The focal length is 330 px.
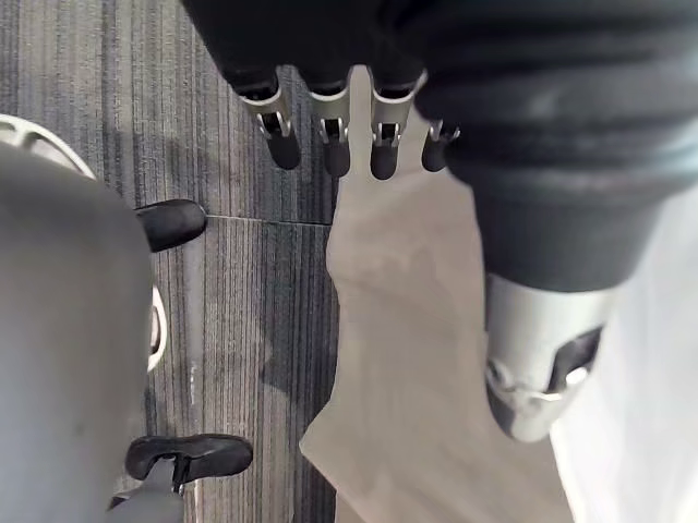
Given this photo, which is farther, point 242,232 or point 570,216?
point 242,232

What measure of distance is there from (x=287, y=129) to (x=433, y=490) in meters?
0.258

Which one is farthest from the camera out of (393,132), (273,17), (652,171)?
(393,132)

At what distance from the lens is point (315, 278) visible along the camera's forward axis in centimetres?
61.8

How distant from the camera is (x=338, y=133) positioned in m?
0.157

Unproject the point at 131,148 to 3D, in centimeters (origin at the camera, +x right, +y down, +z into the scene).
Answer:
(-34.8, -18.6, 50.6)

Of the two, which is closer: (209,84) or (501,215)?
(501,215)

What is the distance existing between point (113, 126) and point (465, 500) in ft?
2.091

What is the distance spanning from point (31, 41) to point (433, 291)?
0.660 m

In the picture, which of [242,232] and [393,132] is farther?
[242,232]

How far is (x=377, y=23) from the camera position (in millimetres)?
63

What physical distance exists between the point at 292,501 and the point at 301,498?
17 mm

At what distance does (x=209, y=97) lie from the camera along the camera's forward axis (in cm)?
54.5

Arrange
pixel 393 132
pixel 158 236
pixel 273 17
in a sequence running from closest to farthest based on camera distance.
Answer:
pixel 273 17, pixel 393 132, pixel 158 236

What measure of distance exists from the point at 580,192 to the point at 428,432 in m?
0.242

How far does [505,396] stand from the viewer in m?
0.072

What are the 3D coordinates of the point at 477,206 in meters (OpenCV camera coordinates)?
(0.022, -0.012, 0.061)

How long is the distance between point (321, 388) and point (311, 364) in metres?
0.052

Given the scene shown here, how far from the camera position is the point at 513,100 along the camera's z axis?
0.047 metres

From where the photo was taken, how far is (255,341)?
23.10 inches

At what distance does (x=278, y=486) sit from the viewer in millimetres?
610

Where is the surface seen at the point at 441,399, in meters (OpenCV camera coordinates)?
(0.060, 0.094, 0.238)

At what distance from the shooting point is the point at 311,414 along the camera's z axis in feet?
2.057
